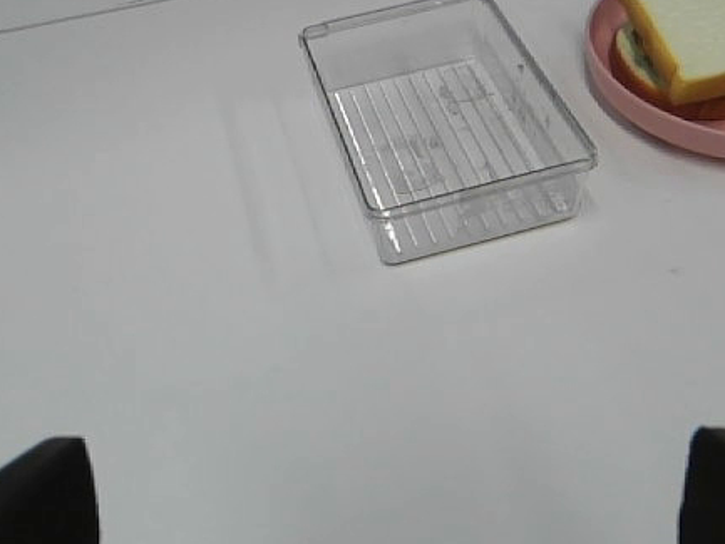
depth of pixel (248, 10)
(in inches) 26.2
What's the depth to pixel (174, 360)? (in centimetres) 44.5
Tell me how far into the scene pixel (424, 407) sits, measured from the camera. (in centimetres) 41.1
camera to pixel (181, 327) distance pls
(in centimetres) 45.9
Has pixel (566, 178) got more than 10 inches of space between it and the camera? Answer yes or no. yes
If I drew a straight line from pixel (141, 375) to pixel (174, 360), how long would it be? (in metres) 0.018
